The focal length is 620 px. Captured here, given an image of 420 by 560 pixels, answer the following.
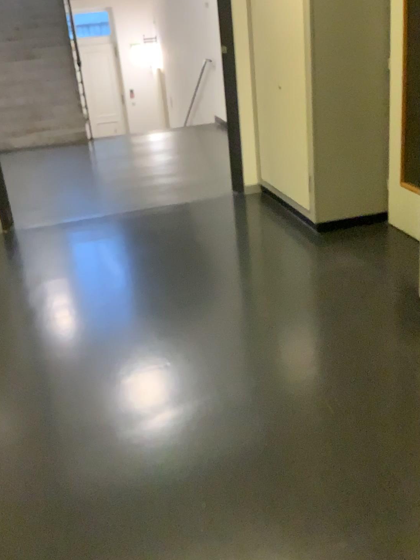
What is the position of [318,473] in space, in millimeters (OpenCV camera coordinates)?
(362, 644, 2096)

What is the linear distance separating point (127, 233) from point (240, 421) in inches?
97.1

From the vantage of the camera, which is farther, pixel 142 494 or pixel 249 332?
pixel 249 332

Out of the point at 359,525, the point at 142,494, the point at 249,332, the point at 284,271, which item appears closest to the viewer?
the point at 359,525

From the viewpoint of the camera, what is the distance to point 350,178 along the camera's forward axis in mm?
4093

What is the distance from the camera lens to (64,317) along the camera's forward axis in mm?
3408

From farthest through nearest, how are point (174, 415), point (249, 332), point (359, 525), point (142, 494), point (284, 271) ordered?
point (284, 271) → point (249, 332) → point (174, 415) → point (142, 494) → point (359, 525)

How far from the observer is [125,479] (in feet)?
7.11

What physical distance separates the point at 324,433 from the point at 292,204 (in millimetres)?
2571

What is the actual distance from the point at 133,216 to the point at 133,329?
6.37 ft

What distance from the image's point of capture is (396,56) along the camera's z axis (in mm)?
3744

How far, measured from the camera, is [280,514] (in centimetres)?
195

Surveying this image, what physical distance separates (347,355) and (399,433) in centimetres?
57

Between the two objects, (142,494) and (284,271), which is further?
(284,271)

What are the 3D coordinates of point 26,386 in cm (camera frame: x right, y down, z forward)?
(-81, 47, 278)

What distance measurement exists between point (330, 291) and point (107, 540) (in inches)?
75.7

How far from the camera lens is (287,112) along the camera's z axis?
4264 mm

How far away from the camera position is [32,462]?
229cm

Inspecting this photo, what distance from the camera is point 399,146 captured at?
3.91 m

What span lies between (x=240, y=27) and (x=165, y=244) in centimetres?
190

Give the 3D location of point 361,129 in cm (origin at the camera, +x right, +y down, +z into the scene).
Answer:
(99, -98, 398)

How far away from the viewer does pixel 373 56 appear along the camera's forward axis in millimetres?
3836
